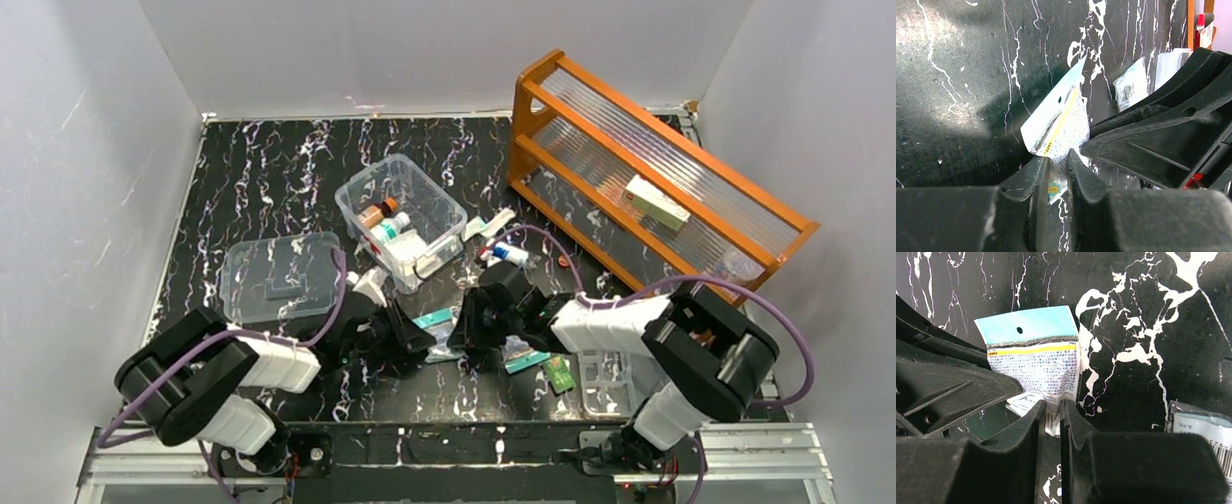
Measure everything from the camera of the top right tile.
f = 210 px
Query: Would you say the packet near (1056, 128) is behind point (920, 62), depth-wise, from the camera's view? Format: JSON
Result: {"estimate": true}
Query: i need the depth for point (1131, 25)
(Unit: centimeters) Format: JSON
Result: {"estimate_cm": 22.6}
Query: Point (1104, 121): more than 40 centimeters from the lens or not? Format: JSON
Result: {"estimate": false}
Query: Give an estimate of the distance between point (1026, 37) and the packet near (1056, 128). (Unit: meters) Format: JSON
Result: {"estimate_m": 0.059}
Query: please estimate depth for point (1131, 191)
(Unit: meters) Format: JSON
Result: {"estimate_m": 0.034}
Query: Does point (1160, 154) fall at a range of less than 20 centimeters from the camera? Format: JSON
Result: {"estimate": true}
